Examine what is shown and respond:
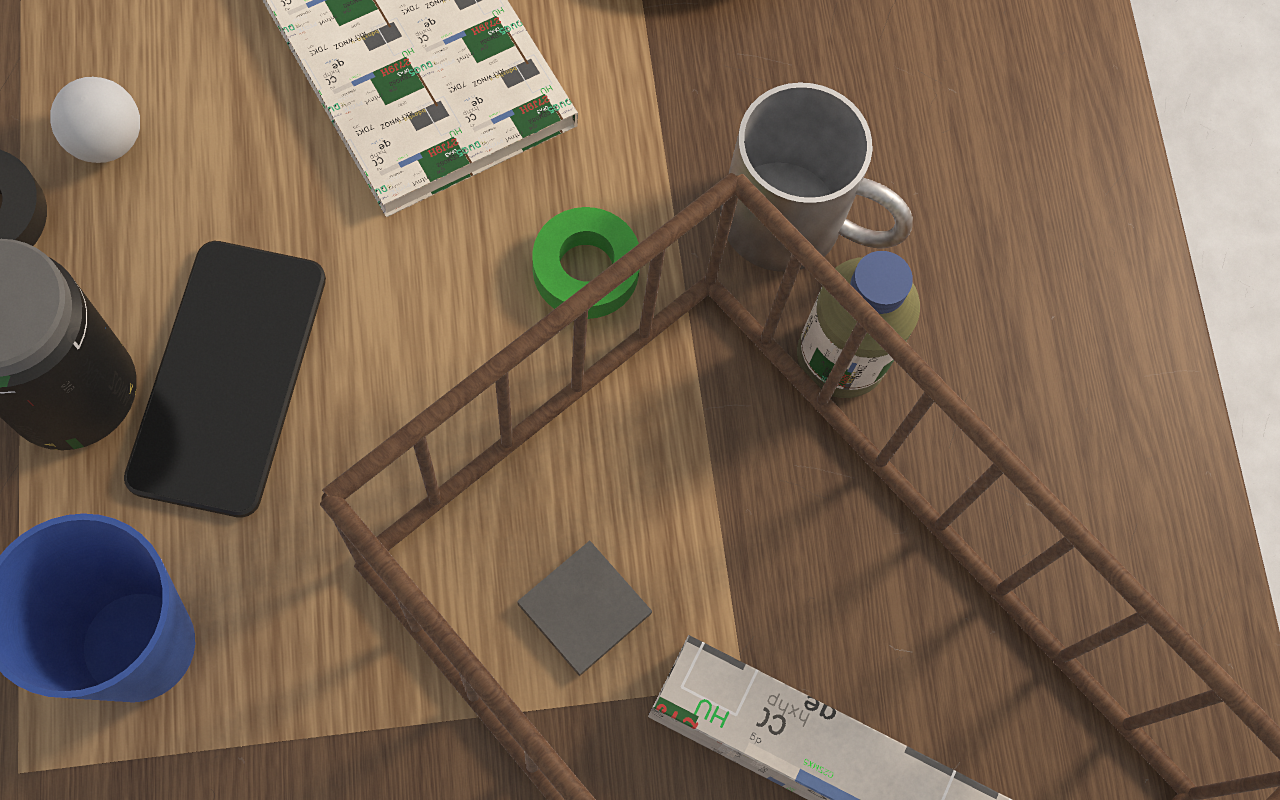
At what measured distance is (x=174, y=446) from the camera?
2.705 ft

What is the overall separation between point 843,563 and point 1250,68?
4.640 feet

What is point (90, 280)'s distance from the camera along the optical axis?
86.2cm

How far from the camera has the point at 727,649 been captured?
815 mm

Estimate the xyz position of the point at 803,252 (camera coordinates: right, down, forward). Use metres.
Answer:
(0.081, -0.073, 0.739)

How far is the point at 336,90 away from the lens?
89.2cm

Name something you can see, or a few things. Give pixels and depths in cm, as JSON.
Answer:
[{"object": "mug", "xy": [810, 163], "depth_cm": 90.1}]

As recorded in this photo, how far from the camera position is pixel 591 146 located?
35.79 inches

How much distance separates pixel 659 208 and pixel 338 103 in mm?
201

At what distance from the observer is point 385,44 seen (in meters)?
0.904

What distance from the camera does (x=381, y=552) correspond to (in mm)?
678

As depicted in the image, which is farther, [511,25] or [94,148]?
[511,25]

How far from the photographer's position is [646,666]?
80.9cm

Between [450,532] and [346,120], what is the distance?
0.256 meters

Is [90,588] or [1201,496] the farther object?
[1201,496]

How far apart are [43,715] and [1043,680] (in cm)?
53.5

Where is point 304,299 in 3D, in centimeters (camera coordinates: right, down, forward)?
(-19.2, -5.8, 85.7)

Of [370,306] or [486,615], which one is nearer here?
[486,615]
